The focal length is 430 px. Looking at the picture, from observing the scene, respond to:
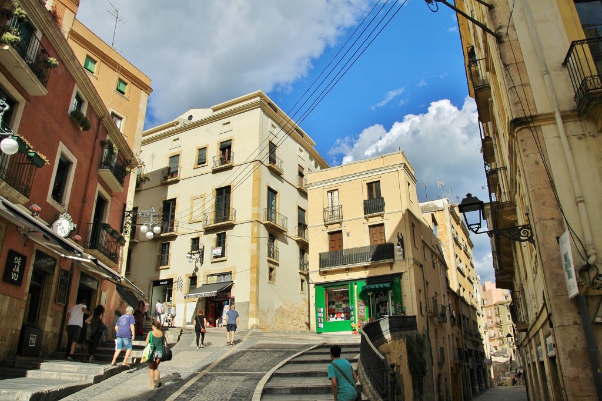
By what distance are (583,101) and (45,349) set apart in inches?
580

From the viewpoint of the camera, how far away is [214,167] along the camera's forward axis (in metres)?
31.1

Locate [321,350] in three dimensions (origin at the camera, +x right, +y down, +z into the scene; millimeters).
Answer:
(680, 5042, 14547)

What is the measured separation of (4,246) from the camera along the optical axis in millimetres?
11086

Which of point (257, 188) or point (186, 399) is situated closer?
point (186, 399)

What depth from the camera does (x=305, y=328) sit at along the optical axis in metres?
31.7

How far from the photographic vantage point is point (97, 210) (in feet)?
59.3

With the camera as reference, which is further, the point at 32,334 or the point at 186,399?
the point at 32,334

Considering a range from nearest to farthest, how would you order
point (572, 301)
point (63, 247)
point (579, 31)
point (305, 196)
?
point (572, 301) < point (579, 31) < point (63, 247) < point (305, 196)

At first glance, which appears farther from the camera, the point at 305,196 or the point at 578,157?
the point at 305,196

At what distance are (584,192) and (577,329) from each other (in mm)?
2396

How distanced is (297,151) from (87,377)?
89.1 ft

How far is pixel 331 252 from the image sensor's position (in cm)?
2727

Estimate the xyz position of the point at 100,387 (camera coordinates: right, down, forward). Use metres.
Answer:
(-4.43, 4.15, 9.61)

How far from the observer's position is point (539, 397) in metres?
13.5

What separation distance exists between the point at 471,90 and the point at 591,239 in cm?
1532

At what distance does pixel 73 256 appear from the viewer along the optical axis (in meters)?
12.4

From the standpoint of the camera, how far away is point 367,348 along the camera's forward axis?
33.4 ft

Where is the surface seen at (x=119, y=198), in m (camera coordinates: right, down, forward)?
(-8.24, -0.08, 19.67)

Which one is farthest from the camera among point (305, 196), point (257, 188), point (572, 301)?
point (305, 196)

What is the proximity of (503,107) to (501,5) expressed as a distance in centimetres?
234

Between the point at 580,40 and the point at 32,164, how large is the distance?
43.7ft

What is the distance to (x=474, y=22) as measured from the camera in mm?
8797
